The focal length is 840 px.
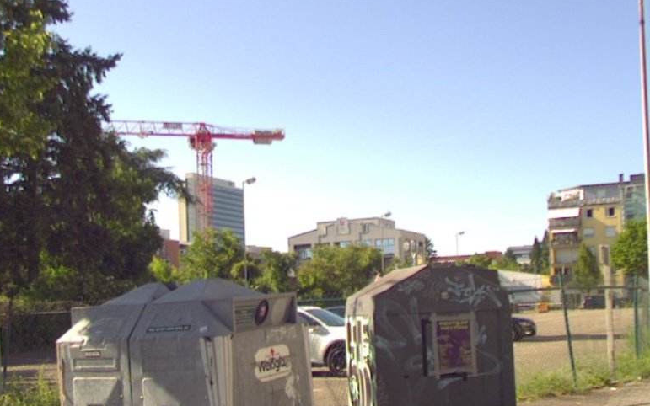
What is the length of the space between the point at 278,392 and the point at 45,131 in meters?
5.69

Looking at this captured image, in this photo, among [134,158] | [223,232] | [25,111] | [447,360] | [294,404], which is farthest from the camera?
[223,232]

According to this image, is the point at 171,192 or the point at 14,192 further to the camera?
the point at 171,192

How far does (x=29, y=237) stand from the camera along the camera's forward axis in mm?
37812

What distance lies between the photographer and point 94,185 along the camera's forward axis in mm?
41561

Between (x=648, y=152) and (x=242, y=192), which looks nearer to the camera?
(x=648, y=152)

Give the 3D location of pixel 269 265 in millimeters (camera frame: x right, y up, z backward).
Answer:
(-4264, -4604, -63273)

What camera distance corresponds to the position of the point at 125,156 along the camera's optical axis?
202 feet

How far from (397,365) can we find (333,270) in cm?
6061

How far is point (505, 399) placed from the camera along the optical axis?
9.46 metres

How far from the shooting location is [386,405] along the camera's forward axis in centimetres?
918

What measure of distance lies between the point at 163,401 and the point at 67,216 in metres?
36.3

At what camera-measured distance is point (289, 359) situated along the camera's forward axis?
21.0ft

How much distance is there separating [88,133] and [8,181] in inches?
209

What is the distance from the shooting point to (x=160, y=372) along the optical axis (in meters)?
5.72

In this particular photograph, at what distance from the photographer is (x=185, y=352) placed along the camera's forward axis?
5595mm

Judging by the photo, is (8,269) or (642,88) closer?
(642,88)

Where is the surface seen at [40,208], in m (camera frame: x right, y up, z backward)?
(-13.54, -0.21, -38.81)

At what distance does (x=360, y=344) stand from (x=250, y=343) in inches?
163

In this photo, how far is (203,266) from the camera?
6790cm

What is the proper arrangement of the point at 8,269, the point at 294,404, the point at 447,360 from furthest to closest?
the point at 8,269, the point at 447,360, the point at 294,404

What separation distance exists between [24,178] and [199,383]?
35.6 metres

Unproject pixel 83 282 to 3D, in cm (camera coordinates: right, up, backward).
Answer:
(-1182, -375, -3987)
